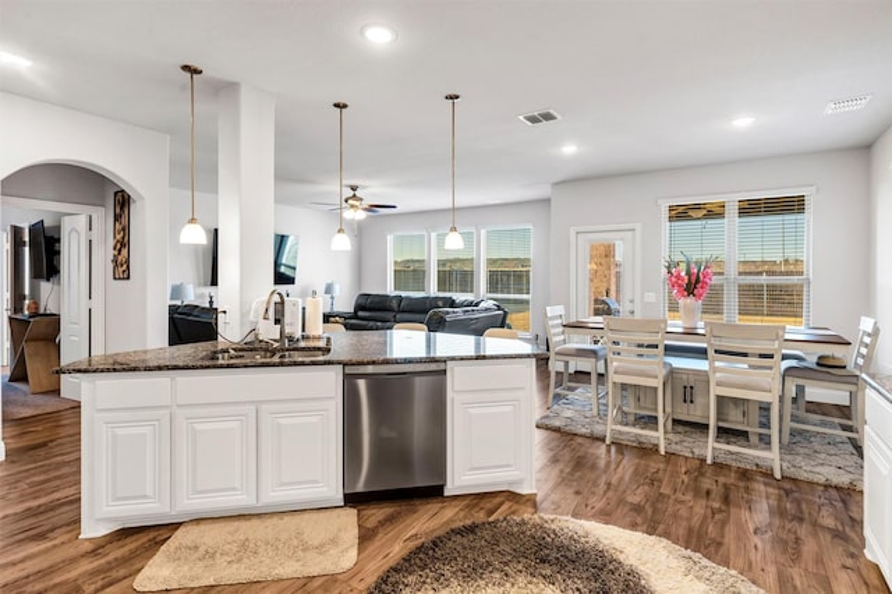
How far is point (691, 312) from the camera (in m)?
4.453
